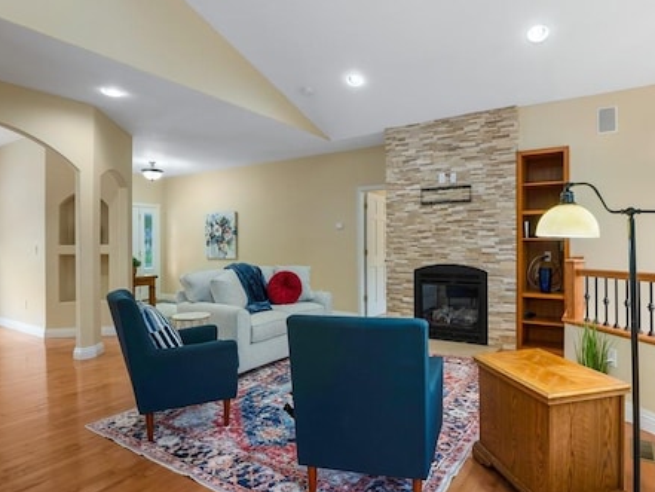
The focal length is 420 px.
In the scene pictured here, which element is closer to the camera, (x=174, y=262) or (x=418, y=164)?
(x=418, y=164)

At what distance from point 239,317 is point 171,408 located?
110cm

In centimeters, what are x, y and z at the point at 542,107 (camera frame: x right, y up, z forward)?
(234, 150, 433)

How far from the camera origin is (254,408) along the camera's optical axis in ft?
10.5

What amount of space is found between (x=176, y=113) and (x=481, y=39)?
131 inches

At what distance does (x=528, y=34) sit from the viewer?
11.7 ft

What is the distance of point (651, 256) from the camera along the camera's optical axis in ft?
12.3

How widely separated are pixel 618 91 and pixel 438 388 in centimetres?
366

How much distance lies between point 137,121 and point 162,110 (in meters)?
0.60

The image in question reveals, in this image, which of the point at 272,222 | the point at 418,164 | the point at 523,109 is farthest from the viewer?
the point at 272,222

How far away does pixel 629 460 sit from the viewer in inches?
91.1

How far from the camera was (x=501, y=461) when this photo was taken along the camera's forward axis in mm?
2107

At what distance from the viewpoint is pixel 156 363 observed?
2.68 metres

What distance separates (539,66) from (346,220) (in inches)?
139

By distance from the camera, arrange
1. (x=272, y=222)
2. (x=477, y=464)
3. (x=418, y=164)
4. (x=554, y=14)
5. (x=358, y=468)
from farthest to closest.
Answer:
(x=272, y=222), (x=418, y=164), (x=554, y=14), (x=477, y=464), (x=358, y=468)

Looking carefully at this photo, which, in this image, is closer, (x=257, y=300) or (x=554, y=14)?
(x=554, y=14)

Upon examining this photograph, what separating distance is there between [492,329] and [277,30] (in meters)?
3.90

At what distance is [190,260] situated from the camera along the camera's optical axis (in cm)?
907

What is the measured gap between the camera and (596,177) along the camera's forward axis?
403cm

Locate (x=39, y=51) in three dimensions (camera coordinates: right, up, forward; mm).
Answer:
(-2121, 1449, 3362)

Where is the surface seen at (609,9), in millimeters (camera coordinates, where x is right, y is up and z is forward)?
(2256, 1887, 3136)

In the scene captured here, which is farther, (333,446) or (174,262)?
(174,262)

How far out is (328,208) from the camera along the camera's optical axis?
688cm
